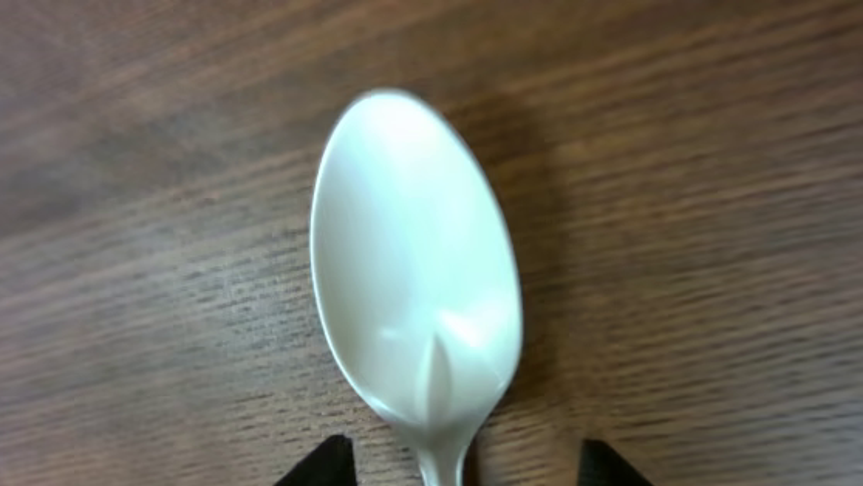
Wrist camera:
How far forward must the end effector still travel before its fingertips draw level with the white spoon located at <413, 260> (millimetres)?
10
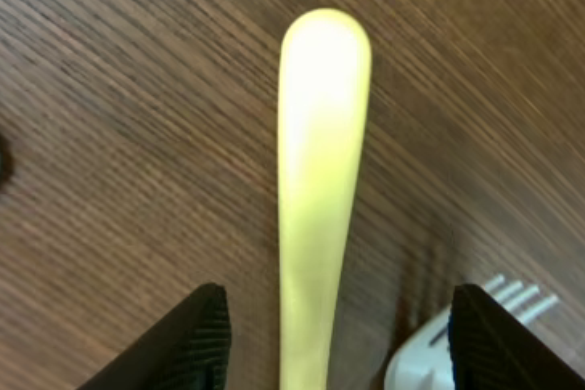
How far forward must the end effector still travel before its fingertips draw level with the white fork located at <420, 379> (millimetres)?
30
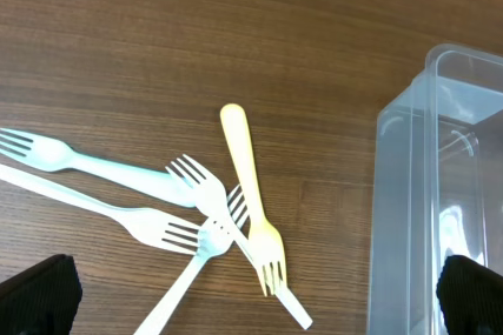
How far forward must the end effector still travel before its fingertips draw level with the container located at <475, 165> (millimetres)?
256
